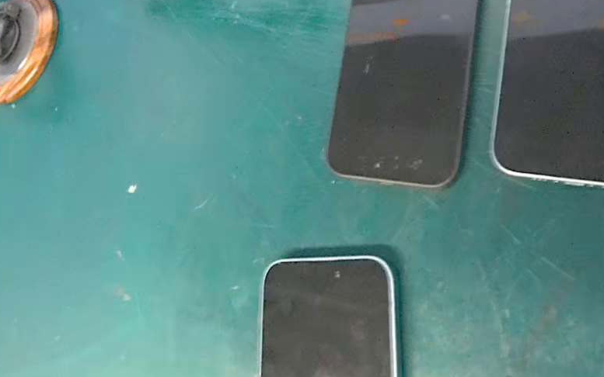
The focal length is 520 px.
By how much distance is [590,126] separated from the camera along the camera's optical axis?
220 mm

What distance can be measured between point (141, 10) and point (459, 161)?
0.259 m

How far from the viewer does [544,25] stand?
236 mm

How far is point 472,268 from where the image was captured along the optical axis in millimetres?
239

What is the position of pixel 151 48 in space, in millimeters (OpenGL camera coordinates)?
(-104, 94, -365)

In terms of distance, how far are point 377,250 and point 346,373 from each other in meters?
0.055

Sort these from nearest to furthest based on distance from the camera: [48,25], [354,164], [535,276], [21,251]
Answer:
[535,276] → [354,164] → [21,251] → [48,25]

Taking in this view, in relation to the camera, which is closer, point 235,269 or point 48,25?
point 235,269

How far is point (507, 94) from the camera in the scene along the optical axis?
240 millimetres

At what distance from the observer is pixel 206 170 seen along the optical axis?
1.057 ft

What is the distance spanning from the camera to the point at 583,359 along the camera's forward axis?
0.212 meters

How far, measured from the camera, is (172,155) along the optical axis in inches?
13.27

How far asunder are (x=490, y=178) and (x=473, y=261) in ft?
0.120

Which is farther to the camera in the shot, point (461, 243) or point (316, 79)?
point (316, 79)

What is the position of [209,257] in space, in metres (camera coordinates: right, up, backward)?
(-0.052, -0.034, -0.309)

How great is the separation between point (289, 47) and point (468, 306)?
0.553 feet

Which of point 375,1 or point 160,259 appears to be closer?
point 375,1

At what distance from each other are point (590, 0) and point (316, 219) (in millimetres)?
166

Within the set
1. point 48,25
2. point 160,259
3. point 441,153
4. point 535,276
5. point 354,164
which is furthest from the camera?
point 48,25

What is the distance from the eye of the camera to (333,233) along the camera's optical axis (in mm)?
275

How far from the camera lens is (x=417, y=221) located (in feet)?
0.835

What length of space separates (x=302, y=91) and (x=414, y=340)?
0.456 feet

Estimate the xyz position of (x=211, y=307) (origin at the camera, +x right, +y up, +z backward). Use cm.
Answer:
(-4.9, -5.9, -30.2)
